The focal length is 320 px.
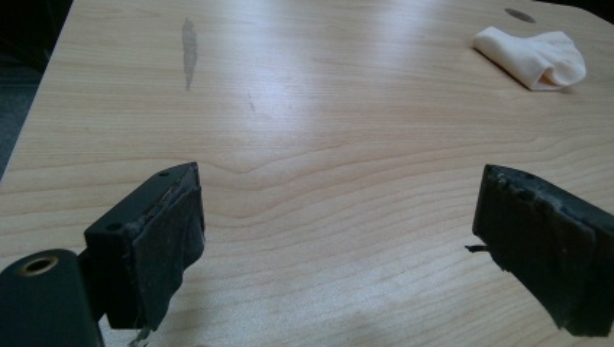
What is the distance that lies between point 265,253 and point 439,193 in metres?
0.101

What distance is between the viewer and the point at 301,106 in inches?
7.66

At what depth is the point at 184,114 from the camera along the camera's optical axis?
0.546 feet

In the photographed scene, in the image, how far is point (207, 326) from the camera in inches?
4.04

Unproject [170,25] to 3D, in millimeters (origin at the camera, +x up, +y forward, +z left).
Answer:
(107, 224, 98)

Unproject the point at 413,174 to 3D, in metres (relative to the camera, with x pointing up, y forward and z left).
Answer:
(0.000, 0.175, -0.059)

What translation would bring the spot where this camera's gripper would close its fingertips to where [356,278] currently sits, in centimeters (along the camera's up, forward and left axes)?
(-3.4, 1.2, -1.0)

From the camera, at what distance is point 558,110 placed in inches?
10.76

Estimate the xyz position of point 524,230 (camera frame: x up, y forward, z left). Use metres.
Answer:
(-0.014, 0.077, -0.054)

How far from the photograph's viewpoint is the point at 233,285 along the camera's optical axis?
0.113 meters

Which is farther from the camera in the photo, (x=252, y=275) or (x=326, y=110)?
(x=326, y=110)

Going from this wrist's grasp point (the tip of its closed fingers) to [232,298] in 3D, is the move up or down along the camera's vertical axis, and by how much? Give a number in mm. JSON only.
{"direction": "down", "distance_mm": 37}

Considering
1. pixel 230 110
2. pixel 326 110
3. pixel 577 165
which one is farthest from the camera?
pixel 577 165

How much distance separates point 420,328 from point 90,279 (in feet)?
0.357

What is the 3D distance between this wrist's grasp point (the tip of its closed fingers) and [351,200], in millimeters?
41

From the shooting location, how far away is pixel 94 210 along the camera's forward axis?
0.395 ft

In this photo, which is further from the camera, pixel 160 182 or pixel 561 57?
pixel 561 57

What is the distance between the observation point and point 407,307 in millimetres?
122

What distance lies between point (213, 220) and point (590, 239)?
0.380 ft

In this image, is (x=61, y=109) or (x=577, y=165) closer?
(x=61, y=109)

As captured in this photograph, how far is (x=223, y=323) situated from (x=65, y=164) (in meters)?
0.095

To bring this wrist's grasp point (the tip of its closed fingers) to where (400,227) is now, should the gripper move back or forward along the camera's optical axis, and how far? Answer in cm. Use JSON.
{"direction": "forward", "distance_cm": 3.4}

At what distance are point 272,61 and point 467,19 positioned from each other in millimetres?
309

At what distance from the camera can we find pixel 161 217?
70 millimetres

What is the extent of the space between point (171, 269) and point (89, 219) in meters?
0.065

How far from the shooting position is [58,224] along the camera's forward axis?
0.373 ft

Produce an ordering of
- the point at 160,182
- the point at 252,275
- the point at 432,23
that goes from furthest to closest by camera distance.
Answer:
the point at 432,23 → the point at 252,275 → the point at 160,182
